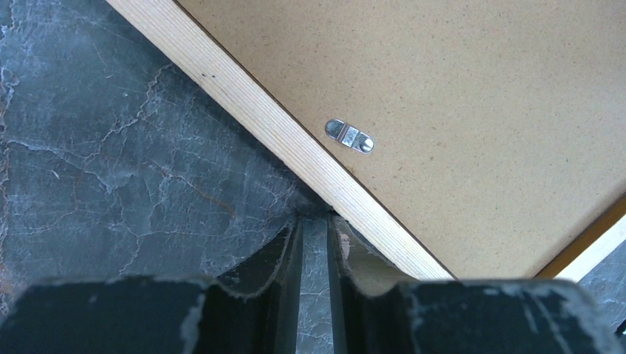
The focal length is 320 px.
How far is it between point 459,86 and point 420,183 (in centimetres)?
4.8

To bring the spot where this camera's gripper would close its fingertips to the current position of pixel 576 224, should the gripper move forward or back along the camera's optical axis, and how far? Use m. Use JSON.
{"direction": "forward", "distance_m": 0.023}

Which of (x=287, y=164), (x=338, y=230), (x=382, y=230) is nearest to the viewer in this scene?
(x=338, y=230)

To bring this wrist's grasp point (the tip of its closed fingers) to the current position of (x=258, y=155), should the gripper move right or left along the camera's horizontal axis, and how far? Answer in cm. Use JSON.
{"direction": "left", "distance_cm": 2.4}

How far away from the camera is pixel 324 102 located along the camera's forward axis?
13.7cm

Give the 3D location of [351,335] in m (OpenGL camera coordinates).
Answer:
(0.006, -0.028, -0.056)

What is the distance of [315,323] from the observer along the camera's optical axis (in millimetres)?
170

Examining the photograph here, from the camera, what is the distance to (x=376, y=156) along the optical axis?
0.488ft

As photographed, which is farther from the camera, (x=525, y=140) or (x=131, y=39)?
(x=525, y=140)

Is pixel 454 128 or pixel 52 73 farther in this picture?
pixel 454 128

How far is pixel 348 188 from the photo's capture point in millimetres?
149

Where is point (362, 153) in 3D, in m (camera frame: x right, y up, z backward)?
(0.020, 0.011, -0.147)

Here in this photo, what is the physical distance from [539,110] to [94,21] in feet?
0.633

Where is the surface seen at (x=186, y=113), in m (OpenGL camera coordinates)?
(-0.054, 0.026, -0.130)

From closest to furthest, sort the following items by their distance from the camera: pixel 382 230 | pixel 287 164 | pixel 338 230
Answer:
pixel 338 230, pixel 287 164, pixel 382 230

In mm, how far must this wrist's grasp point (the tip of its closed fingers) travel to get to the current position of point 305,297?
46

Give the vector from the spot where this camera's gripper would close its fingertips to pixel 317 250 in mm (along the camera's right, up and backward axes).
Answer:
(1, -17, -9)

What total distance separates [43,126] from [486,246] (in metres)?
0.213

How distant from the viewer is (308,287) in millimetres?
164

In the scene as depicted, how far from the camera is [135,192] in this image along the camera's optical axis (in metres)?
0.136

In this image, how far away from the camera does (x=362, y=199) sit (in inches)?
5.99

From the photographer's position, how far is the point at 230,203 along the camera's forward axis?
0.144 m

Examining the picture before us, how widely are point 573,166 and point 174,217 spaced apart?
0.649 ft

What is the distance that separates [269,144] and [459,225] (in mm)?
108

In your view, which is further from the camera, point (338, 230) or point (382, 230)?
point (382, 230)

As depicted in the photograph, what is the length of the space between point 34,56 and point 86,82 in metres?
0.018

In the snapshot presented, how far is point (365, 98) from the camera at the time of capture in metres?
0.140
